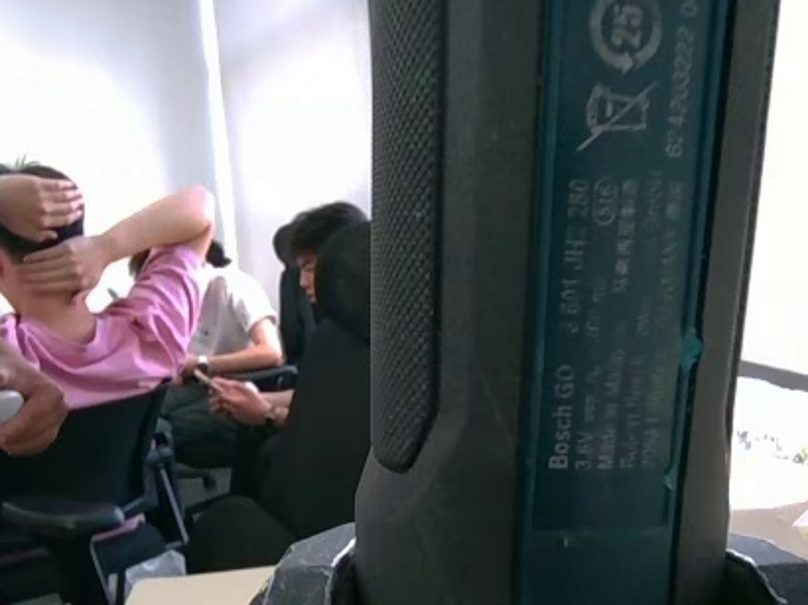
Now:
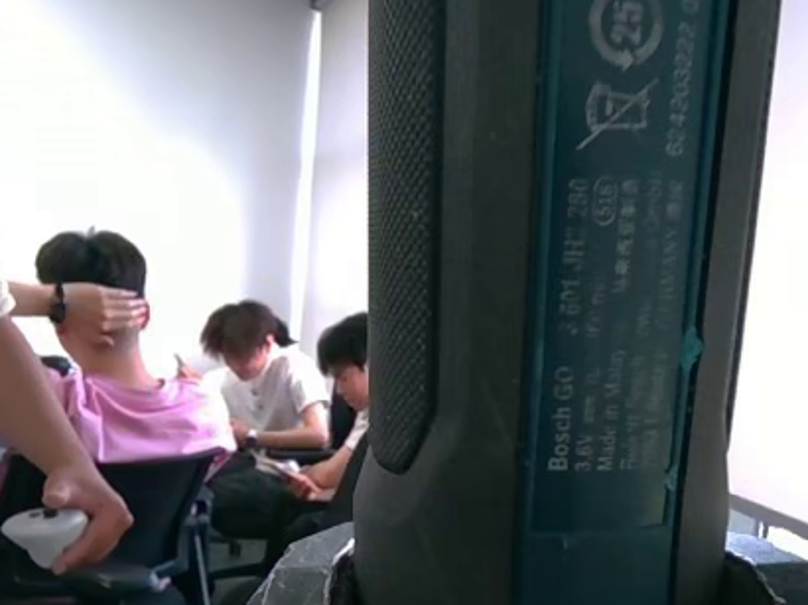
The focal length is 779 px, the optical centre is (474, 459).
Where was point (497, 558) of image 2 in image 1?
on the gripper
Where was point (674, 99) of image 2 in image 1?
on the gripper
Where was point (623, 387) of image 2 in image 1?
on the gripper
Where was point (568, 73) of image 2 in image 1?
on the gripper
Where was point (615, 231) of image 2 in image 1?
on the gripper
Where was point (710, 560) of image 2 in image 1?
on the gripper
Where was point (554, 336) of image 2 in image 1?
on the gripper
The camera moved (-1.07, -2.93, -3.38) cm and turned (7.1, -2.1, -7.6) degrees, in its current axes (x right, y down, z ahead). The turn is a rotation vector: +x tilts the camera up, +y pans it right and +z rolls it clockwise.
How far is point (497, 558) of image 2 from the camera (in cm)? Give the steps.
Match in image 1: it moves with the camera, so can't triangulate
Depth ≈ 6.6 cm
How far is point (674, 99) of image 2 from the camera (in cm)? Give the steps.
Match in image 1: it moves with the camera, so can't triangulate
Depth ≈ 5.9 cm
